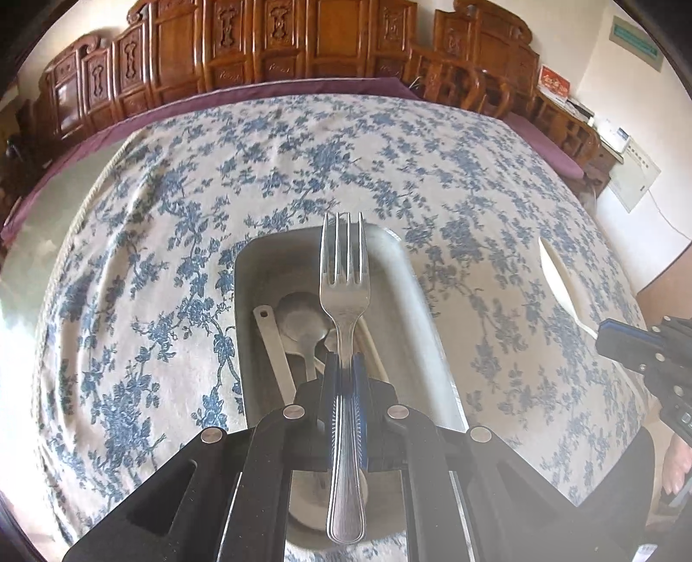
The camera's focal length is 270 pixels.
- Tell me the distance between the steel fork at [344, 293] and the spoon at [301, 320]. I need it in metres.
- It's about 0.065 m.
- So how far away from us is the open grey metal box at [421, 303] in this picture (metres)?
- That's 0.172 m.
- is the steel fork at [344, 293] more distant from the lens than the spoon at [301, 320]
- no
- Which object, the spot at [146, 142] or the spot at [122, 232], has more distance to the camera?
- The spot at [146, 142].
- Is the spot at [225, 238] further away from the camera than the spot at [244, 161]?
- no
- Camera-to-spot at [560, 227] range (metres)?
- It's about 0.330 m away.
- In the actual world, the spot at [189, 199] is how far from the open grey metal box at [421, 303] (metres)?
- ~0.288 m
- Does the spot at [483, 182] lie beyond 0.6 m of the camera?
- no
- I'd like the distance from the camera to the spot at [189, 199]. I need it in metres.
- I'd say 0.271 m.
